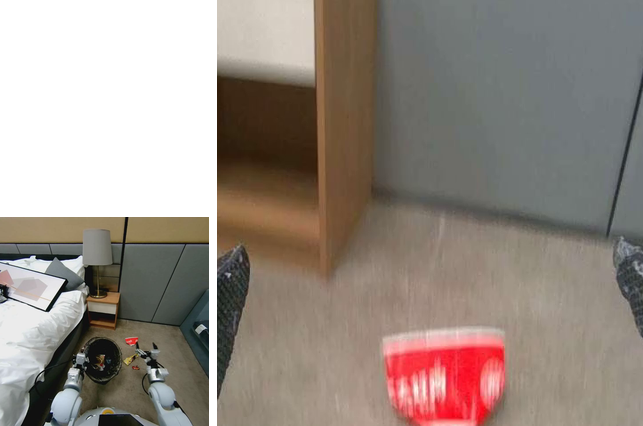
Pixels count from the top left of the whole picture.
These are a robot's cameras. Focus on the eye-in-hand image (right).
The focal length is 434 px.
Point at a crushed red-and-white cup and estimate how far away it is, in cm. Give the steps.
Position in the image: (444, 380)
Opposite edges: (388, 394), (503, 387)
Size in the image = sqrt((503 - 388)**2 + (394 - 387)**2) = 115 px
Real size ~ 14.6 cm
Distance = focal length * real size / size in the image = 434 * 14.6 / 115 = 55.1 cm
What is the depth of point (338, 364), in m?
0.614
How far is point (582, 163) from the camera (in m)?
0.875
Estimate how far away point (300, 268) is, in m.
0.767
